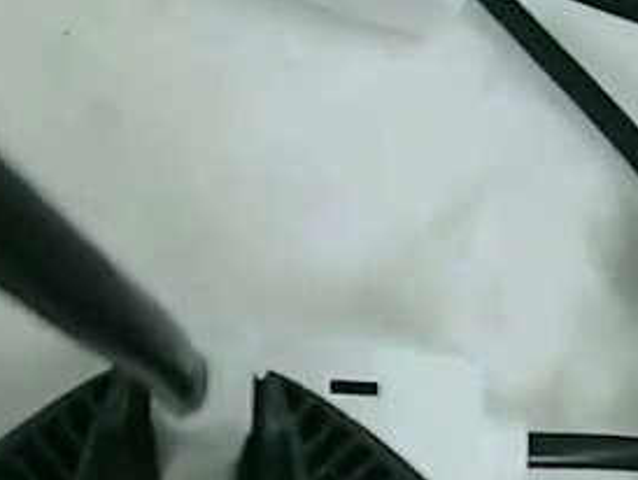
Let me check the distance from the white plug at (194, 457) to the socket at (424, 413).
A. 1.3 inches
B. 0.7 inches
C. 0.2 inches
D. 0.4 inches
A. 1.3 inches
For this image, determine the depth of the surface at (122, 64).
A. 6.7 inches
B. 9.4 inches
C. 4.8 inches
A. 6.7 inches
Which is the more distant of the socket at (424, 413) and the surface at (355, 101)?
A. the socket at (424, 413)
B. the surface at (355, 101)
B. the surface at (355, 101)
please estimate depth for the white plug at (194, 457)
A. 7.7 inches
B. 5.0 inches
B. 5.0 inches
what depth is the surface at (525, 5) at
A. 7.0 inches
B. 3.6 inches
A. 7.0 inches
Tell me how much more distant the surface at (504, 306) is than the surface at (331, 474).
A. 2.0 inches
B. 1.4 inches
A. 2.0 inches
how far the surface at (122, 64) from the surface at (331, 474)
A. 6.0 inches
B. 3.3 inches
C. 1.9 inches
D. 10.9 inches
B. 3.3 inches
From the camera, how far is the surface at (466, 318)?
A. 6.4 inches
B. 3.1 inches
A. 6.4 inches
